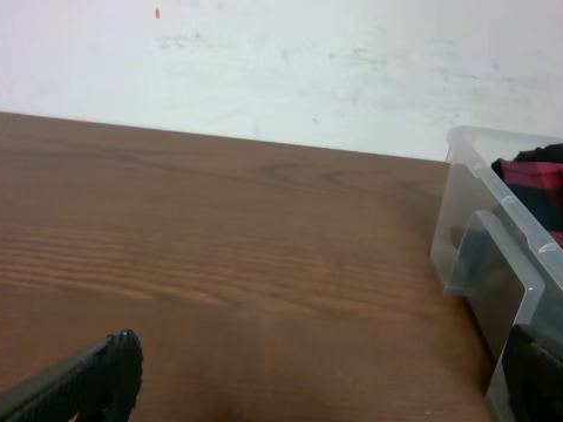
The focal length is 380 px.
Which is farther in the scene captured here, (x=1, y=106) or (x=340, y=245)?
(x=1, y=106)

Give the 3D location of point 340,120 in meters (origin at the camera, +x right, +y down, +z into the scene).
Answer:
(0.095, -0.144, 0.599)

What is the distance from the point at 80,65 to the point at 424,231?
1.810 feet

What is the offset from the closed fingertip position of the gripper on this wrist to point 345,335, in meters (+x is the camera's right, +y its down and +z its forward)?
(0.045, 0.067, 0.210)

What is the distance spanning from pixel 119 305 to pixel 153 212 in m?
0.14

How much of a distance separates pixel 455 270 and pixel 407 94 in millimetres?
327

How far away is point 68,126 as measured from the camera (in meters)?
0.61

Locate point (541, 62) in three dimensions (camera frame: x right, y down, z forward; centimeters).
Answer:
(37.8, -21.7, 51.9)

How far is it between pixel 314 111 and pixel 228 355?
0.42 m

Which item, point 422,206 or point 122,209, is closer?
point 122,209

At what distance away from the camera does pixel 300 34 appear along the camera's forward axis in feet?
1.77

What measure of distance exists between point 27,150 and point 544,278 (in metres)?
0.59

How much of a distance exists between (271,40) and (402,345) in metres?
0.45

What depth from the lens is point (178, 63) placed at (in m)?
0.58

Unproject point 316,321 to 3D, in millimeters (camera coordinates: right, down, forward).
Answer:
(29, 92, 316)

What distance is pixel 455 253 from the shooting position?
343mm

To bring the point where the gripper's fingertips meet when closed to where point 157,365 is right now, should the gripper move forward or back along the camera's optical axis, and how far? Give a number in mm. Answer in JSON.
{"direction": "forward", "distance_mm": 179}

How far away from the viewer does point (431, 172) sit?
579mm

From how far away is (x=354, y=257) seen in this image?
390 mm

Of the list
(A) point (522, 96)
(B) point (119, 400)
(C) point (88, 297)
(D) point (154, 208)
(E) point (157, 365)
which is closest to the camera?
(B) point (119, 400)

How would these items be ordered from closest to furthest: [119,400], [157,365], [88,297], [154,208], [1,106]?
[119,400], [157,365], [88,297], [154,208], [1,106]

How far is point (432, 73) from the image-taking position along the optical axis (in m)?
0.55

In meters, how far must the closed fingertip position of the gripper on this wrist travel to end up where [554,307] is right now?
0.19

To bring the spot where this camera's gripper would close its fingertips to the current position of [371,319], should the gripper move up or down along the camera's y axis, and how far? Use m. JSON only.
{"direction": "down", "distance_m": 0.059}

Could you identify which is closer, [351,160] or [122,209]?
[122,209]

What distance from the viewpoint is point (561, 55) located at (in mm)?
512

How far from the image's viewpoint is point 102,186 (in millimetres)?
467
